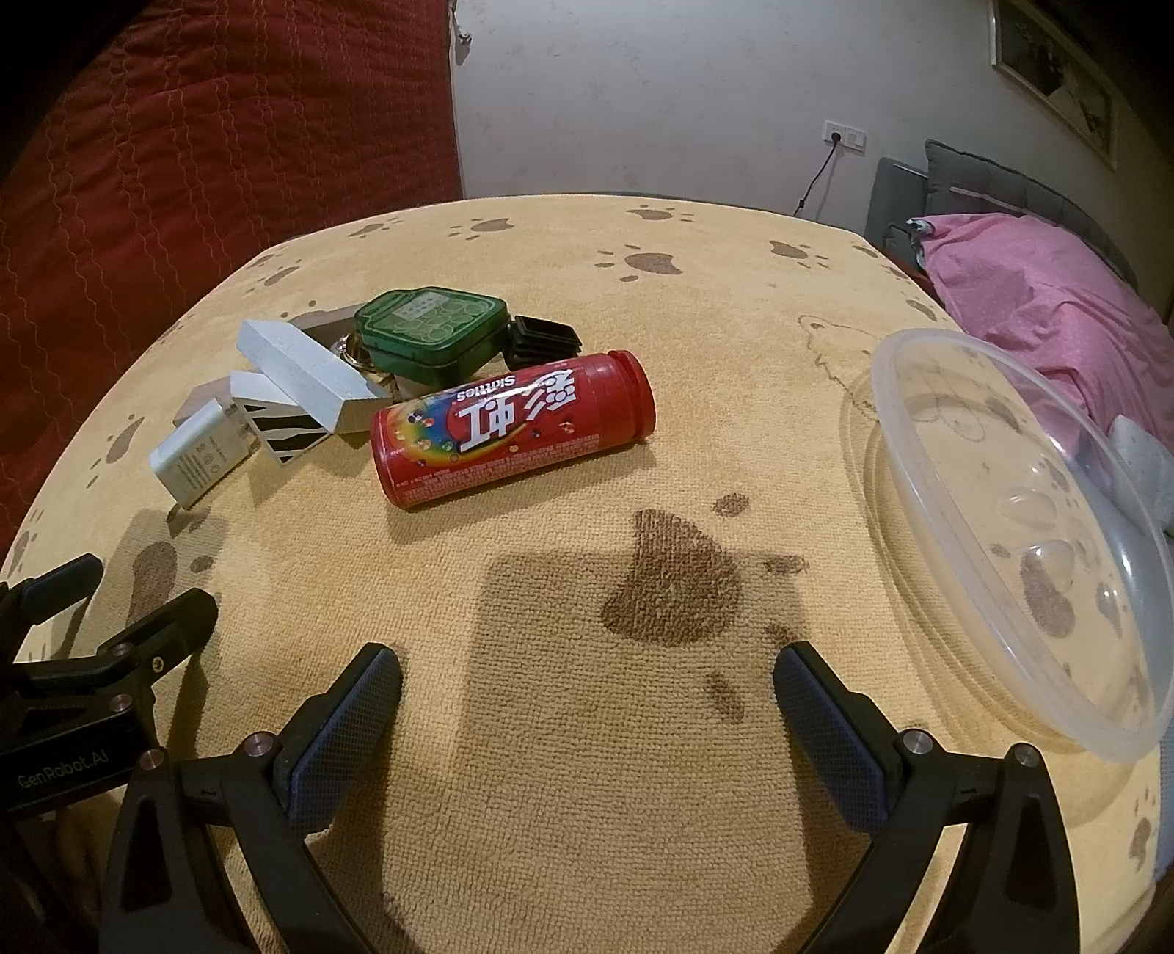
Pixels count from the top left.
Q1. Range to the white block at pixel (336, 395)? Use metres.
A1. 0.14

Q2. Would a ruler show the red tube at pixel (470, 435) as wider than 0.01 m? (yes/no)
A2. yes

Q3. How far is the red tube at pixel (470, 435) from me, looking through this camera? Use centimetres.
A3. 13

